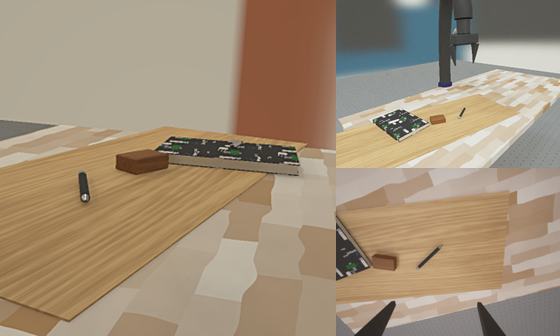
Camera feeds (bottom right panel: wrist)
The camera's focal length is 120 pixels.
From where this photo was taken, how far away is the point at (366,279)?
34.8 cm
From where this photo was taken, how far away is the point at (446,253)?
31.7 cm
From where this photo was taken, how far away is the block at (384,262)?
30.4 cm
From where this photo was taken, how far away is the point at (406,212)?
27.5 cm
